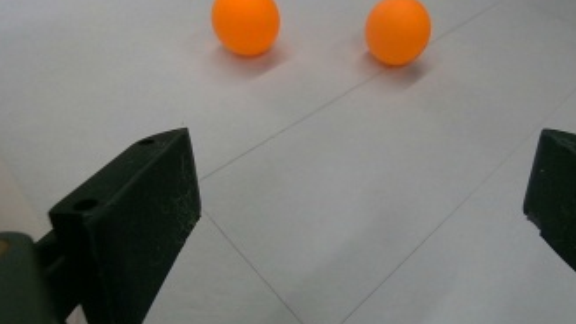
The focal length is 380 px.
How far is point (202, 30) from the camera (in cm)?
24.9
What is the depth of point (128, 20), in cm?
25.0
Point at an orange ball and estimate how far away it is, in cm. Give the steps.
Location: (245, 21)
Edge pixels: (212, 19), (279, 19)
Size in the image = 279 - 212 = 67 px
Physical size ≈ 3.7 cm
Distance from the camera = focal length * physical size / size in the image = 380 * 3.7 / 67 = 21.0 cm
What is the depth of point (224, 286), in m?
0.15
